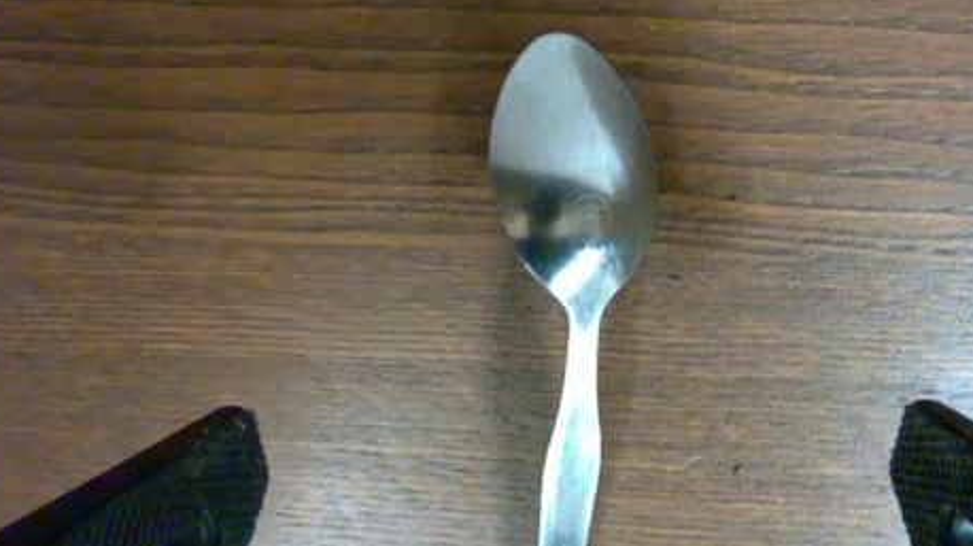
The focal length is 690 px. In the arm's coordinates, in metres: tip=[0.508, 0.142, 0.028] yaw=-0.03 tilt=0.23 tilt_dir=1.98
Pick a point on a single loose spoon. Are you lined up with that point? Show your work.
Single loose spoon: at (572, 175)
Spot straight below the gripper: (589, 380)
Gap right in the image ≈ -0.003 m
Gap up in the image ≈ 0.034 m
Image right, in the arm's axes = (cos(yaw), sin(yaw)) = (cos(-0.03), sin(-0.03)) = (1.000, -0.030)
Image up, in the arm's axes = (-sin(yaw), cos(yaw)) = (0.030, 1.000)
Move = gap right × image right + gap up × image up = -0.003 × (1.000, -0.030) + 0.034 × (0.030, 1.000) = (-0.002, 0.034) m
Target = tip + move = (0.508, 0.142) + (-0.002, 0.034) = (0.506, 0.176) m
Distance to move = √((-0.002)² + 0.034²) = 0.034 m
Lined up (within 0.02 m)? 0.034 ≥ 0.02, so no
